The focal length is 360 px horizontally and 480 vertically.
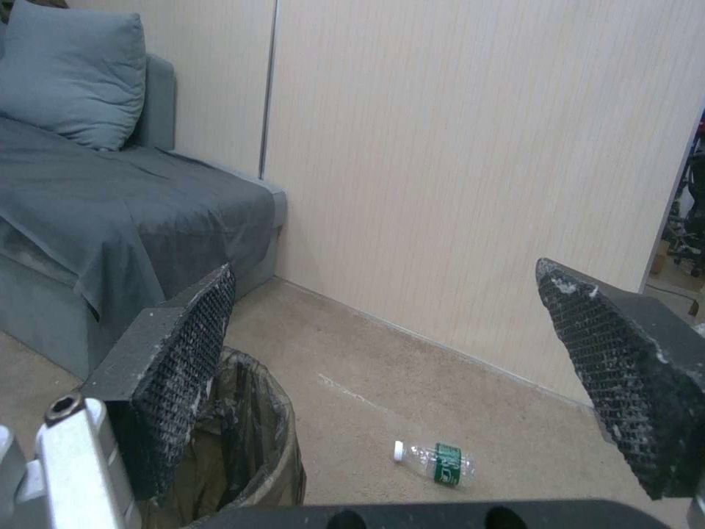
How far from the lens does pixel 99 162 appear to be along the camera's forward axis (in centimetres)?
108.4

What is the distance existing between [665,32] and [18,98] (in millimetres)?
2055

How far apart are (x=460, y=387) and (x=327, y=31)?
3.328 ft

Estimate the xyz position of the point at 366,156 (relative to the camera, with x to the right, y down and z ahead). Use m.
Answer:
(0.045, -0.298, 1.299)

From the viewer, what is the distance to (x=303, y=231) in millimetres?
1449

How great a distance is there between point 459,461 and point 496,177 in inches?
27.31

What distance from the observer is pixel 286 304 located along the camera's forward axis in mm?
1339

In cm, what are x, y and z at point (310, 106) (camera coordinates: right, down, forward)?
(-16.1, -44.6, 133.5)

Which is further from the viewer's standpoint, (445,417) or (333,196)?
(333,196)

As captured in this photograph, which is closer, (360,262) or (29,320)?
(29,320)

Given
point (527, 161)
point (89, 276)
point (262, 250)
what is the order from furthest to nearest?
1. point (262, 250)
2. point (527, 161)
3. point (89, 276)

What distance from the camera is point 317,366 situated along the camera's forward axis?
1069 millimetres

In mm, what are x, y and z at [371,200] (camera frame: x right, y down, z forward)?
(67, -181, 1324)

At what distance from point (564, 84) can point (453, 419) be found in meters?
0.802

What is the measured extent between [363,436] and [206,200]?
25.93 inches

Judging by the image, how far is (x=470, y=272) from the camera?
4.102 feet

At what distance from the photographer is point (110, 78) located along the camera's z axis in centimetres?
130.6

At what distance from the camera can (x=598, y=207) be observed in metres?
1.077

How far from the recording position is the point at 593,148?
3.455 ft

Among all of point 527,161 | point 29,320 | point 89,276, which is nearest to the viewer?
point 89,276

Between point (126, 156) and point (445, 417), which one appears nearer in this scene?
point (445, 417)

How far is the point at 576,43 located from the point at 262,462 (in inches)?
45.23

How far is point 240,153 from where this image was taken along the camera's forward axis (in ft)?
4.843
